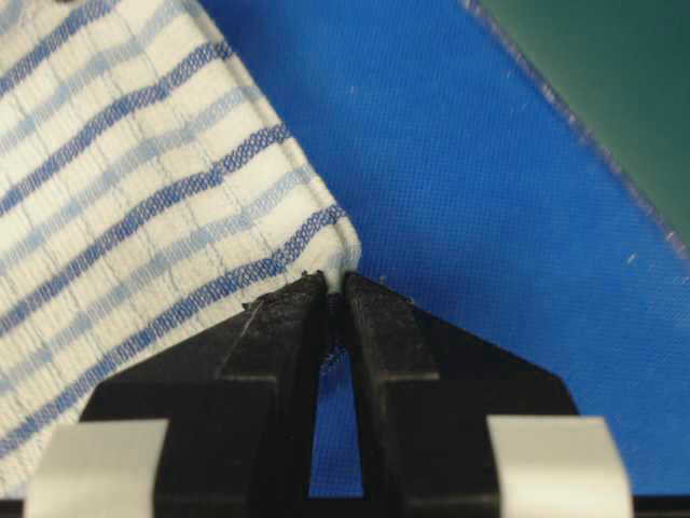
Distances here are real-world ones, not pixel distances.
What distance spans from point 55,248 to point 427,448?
0.451 feet

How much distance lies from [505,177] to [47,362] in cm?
13.5

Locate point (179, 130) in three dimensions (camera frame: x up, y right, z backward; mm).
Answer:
(36, -42, -183)

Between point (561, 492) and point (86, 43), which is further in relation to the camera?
point (86, 43)

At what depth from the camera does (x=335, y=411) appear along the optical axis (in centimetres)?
18.9

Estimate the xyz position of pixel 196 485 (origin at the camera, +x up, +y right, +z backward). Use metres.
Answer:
(-0.024, -0.016, -0.076)

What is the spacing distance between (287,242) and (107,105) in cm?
6.2

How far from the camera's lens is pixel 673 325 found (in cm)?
19.4

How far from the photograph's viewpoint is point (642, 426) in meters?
0.189

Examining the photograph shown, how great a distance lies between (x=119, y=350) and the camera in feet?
0.590

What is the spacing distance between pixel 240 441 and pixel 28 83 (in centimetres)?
15.0

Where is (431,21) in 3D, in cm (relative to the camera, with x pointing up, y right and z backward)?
(7.5, 2.7, -21.1)

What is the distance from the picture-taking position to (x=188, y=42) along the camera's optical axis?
185mm

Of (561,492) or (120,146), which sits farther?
(120,146)

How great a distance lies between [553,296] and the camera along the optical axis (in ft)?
0.643

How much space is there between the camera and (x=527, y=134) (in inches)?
8.07

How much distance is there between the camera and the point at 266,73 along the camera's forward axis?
207 millimetres

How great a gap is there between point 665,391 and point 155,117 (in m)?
0.155

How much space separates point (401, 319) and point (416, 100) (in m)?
0.104

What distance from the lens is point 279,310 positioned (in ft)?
0.417
